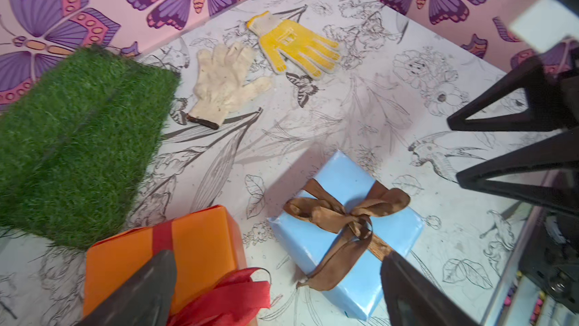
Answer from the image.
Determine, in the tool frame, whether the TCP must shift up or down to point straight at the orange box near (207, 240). In the end effector's frame, the vertical direction toward the orange box near (207, 240) is down.
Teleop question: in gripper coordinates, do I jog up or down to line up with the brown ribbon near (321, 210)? In gripper coordinates, the vertical direction toward the brown ribbon near (321, 210) is down.
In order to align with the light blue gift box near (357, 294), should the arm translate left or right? In the photo, the light blue gift box near (357, 294) is found to the right of the gripper.
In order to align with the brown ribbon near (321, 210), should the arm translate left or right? In the photo, the brown ribbon near (321, 210) is found to the right of the gripper.
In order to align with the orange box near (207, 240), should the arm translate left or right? In the photo, the orange box near (207, 240) is found to the left of the gripper.
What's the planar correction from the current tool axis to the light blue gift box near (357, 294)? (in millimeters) In the gripper's frame, pointing the fingers straight at the light blue gift box near (357, 294) calls for a shift of 80 mm right and 157 mm down.
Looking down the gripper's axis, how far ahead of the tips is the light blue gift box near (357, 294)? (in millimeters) In the gripper's forward direction, the gap from the tips to the light blue gift box near (357, 294) measures 78 mm.
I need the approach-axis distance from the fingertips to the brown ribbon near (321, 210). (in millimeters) The approach-axis offset between the TCP and the brown ribbon near (321, 210) is 122 mm.
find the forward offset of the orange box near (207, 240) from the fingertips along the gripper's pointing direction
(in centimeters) In the pointing direction, the distance still to close between the jaws and the orange box near (207, 240) is 9.9 cm.
